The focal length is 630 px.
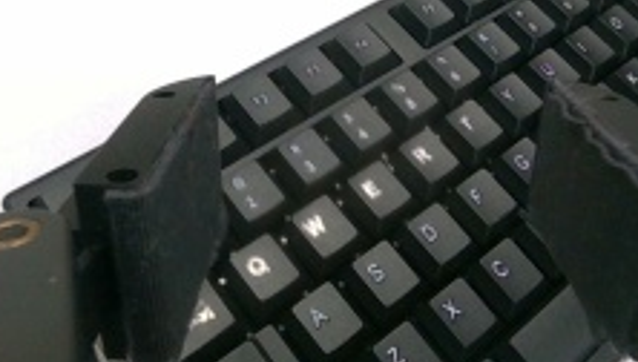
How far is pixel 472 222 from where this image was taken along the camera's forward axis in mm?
168

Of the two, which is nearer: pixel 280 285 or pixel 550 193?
pixel 550 193

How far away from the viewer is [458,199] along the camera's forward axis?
0.170m

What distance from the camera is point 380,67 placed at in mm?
190

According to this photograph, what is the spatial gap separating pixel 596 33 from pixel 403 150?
3.61 inches

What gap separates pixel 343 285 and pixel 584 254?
0.073m

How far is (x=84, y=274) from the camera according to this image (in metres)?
0.078

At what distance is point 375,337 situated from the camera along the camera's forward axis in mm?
153

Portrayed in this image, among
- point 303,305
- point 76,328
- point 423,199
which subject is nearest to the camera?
point 76,328

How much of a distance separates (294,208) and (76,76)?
87 millimetres

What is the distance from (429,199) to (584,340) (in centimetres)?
5.4

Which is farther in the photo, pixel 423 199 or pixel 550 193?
pixel 423 199

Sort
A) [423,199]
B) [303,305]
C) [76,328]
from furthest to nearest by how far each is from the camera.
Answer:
[423,199], [303,305], [76,328]

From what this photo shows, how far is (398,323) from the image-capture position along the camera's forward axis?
155mm

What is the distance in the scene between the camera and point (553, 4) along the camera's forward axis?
0.211 m

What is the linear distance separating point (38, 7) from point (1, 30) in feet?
0.048

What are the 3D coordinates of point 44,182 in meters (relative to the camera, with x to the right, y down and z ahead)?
(-0.069, 0.000, 0.159)

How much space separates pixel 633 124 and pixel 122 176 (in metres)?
0.073

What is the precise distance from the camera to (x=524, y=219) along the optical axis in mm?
174

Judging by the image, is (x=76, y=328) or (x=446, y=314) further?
(x=446, y=314)

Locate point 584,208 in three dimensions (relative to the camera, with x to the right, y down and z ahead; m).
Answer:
(0.040, 0.004, 0.093)

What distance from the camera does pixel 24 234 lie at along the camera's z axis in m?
0.079

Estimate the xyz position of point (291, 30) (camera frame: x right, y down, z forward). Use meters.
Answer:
(-0.009, -0.053, 0.219)
